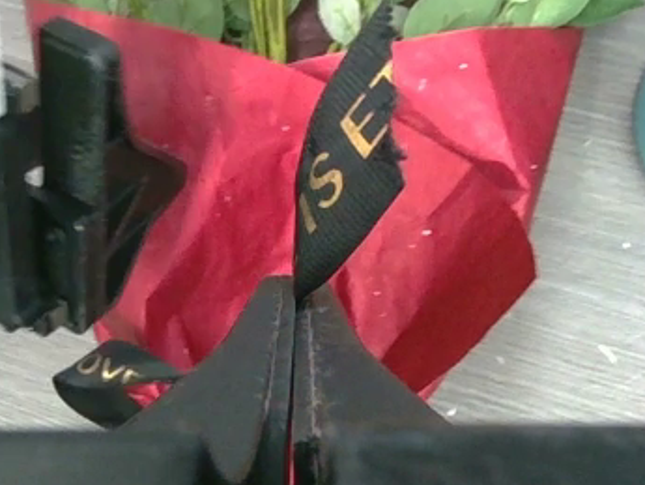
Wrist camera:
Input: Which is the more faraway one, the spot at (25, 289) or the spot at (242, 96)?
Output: the spot at (242, 96)
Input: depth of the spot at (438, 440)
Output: 3.4 centimeters
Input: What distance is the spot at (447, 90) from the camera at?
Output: 32.9 centimeters
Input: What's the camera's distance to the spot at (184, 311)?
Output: 33.9 centimeters
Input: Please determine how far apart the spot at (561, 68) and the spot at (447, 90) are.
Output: 6.0 centimeters
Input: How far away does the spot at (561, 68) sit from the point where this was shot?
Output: 35.2 centimeters
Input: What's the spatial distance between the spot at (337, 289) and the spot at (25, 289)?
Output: 16.0 centimeters
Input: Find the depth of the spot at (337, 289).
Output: 36.5 centimeters
